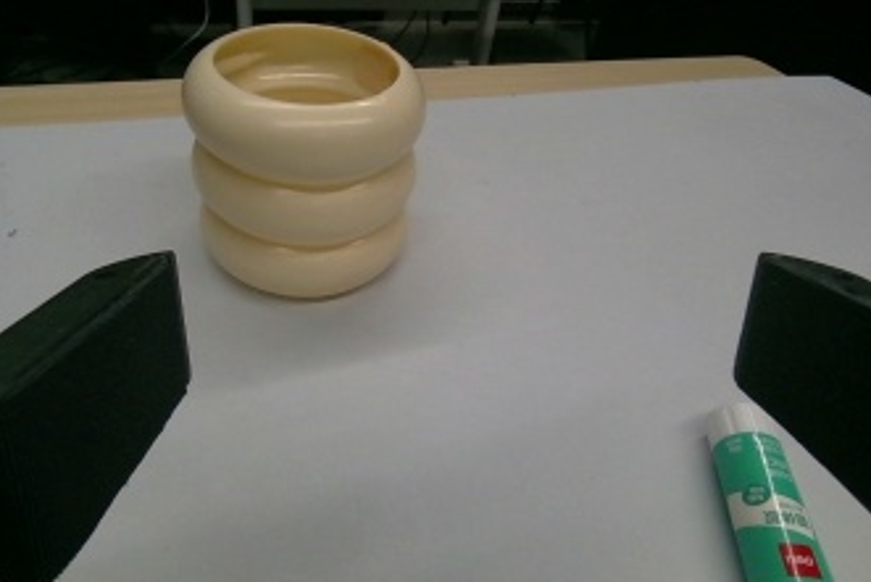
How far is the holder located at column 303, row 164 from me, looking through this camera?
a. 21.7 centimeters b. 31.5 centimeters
a
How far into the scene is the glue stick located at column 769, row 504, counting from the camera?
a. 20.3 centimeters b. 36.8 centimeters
a
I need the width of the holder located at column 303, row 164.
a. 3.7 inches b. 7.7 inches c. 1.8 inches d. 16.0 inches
a
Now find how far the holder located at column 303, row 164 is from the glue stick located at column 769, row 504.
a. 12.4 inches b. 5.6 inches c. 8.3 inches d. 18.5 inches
c
